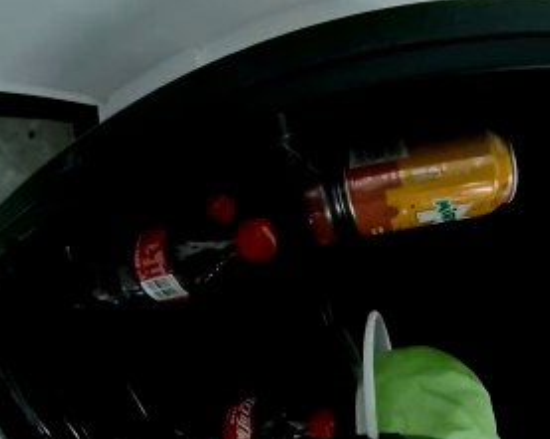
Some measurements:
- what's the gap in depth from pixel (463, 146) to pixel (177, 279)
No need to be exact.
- 53 mm
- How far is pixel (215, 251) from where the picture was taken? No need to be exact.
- 192 mm
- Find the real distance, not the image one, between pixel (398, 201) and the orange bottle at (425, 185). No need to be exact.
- 18 mm
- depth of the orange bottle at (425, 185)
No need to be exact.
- 151 mm
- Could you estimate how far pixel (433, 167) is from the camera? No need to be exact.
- 148 mm
